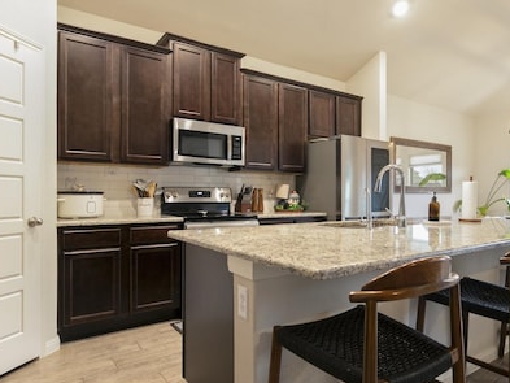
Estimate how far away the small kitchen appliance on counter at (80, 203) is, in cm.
297.1
